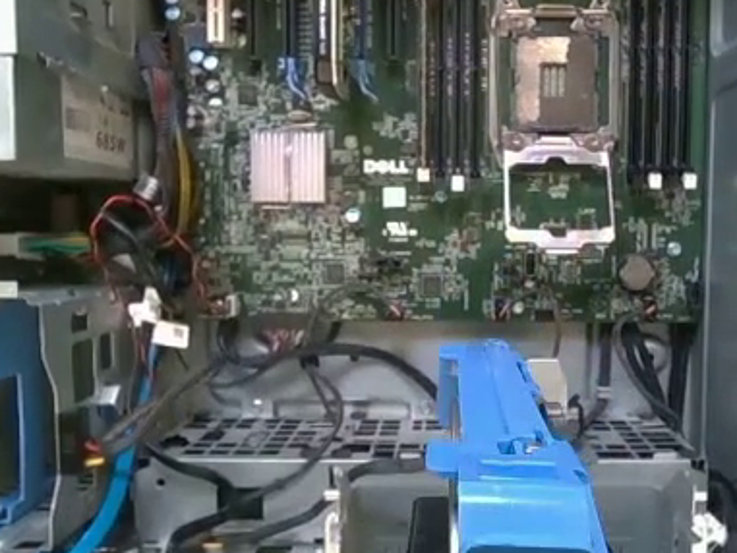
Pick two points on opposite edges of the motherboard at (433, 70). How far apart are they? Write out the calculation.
Actual size ≈ 30.8 cm
Opposite edges: (188, 70), (705, 70)
Apparent size = 705 - 188 = 517 px
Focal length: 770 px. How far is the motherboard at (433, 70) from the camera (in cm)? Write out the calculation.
Distance = focal length · actual size / apparent size = 770 · 30.8 / 517 = 45.9 cm
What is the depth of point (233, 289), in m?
0.475
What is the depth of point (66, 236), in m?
0.407
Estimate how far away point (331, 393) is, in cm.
49.4
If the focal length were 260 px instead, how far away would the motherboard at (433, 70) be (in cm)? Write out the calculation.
Distance = focal length · actual size / apparent size = 260 · 30.8 / 517 = 15.5 cm
